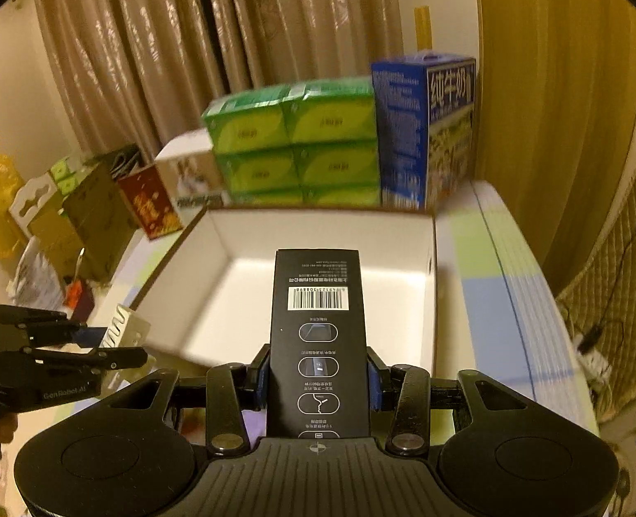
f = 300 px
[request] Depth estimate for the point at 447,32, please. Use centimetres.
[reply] about 55.4 centimetres
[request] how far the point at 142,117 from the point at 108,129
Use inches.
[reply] about 14.4 inches
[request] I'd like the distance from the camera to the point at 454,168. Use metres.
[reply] about 0.536 metres
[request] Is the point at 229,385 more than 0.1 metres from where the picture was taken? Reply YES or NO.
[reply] NO
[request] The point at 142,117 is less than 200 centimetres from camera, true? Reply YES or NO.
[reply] YES
